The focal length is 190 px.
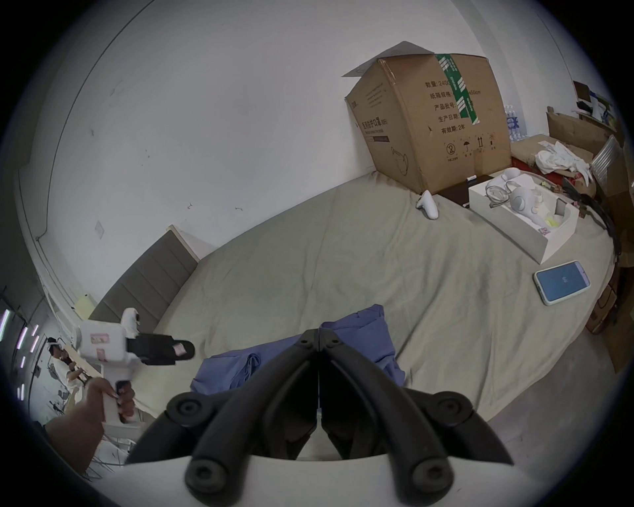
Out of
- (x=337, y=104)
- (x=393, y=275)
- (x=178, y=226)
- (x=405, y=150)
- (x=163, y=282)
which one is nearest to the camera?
(x=393, y=275)

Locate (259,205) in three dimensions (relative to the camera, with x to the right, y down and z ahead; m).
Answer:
(-0.388, -0.324, 1.192)

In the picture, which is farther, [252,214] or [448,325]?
[252,214]

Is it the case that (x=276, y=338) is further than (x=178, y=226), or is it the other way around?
(x=178, y=226)

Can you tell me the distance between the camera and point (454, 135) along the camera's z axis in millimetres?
441

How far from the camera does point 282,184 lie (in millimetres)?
1125

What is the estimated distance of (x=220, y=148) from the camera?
3.169ft

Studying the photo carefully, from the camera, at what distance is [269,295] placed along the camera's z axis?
0.524m

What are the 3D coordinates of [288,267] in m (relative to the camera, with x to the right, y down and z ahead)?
(-0.094, 0.046, 0.601)

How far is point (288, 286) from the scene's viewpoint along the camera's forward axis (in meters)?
0.517

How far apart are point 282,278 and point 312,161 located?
0.813 m

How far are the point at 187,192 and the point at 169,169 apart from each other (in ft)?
0.787

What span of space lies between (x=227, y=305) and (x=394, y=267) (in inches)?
21.17

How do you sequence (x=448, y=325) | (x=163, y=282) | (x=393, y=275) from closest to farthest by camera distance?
(x=448, y=325)
(x=393, y=275)
(x=163, y=282)

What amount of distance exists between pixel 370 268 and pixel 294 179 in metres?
0.888

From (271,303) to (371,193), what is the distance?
616mm

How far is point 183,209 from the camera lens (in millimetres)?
1156

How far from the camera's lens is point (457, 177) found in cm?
52.5

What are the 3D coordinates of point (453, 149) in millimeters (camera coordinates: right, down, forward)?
(474, -363, 468)

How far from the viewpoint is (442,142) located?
0.462 metres

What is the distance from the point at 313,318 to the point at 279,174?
97.5 centimetres

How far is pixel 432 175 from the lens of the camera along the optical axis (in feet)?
1.751

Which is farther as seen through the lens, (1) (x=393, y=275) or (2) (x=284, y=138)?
(2) (x=284, y=138)
